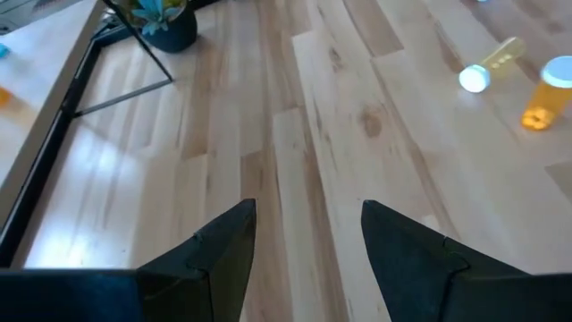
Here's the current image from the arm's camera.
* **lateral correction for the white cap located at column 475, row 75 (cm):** right by 17.2
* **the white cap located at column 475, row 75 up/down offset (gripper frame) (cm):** up by 4.1
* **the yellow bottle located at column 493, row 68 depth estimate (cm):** 29.9
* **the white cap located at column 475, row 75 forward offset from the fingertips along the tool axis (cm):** 19.6
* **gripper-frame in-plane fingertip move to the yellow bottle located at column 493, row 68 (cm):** right by 20.4, up by 4.7
